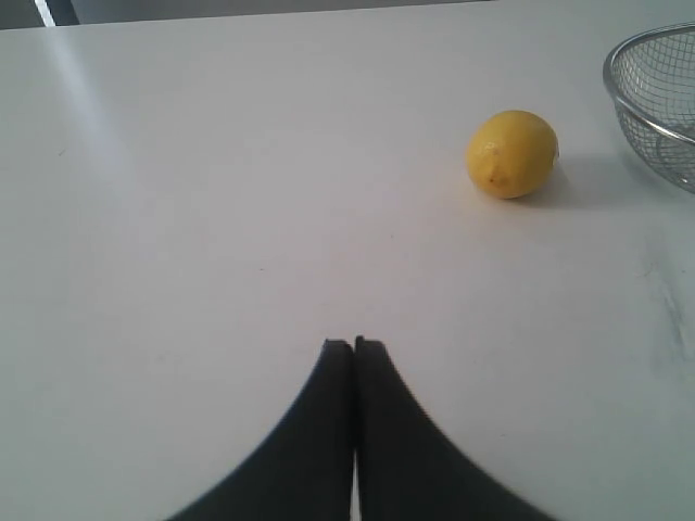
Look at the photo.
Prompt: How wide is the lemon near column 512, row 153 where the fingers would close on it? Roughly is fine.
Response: 6 centimeters

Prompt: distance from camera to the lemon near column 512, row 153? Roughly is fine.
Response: 34 centimeters

